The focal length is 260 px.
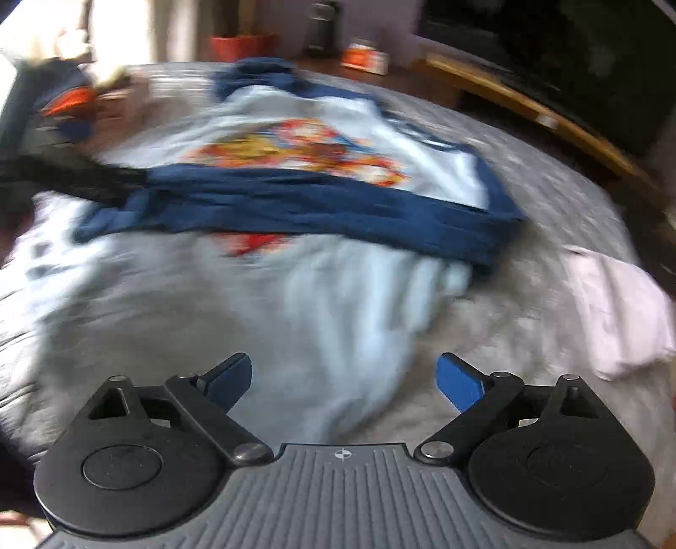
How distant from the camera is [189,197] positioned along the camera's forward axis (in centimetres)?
20.5

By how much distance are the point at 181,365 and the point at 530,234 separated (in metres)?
0.324

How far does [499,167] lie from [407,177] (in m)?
0.161

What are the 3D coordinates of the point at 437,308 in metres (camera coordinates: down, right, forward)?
(0.018, 0.061, 0.184)

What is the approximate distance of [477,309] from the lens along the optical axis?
0.624 feet

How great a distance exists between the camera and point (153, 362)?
13.9 centimetres

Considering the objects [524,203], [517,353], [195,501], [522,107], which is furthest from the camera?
[522,107]

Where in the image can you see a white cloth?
(621, 308)

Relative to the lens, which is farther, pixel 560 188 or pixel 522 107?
pixel 522 107

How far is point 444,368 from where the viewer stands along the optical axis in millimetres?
121

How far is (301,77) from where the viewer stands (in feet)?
1.201

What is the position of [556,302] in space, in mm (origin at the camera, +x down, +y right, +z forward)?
(18, 187, 205)

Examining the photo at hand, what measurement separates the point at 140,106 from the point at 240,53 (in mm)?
709

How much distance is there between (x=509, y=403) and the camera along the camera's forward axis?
0.239 ft

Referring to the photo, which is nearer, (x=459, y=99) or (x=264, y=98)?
(x=264, y=98)

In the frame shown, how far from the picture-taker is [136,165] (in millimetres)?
231

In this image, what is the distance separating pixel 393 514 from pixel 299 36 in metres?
1.430

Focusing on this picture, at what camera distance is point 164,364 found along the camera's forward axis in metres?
0.141
